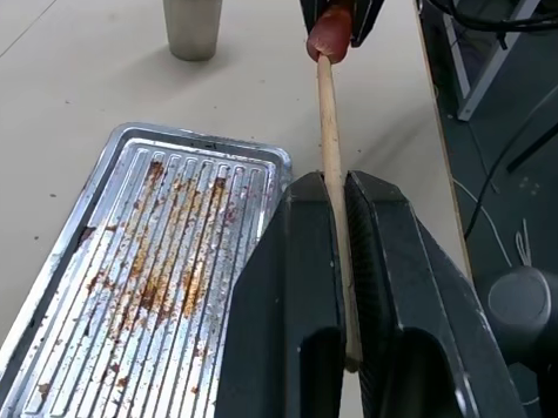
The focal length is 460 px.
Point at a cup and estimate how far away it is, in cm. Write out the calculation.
Position in the image: (190, 6)
Edges: (163, 7), (221, 7)
Apparent size = 221 − 163 = 58 px
True size ≈ 5.2 cm
Depth = focal length × true size ÷ apparent size = 460 × 5.2 ÷ 58 = 41.2 cm
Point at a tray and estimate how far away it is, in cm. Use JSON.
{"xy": [56, 343], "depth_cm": 24.7}
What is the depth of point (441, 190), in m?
0.389
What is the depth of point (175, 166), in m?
0.355
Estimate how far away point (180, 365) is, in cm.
25.0
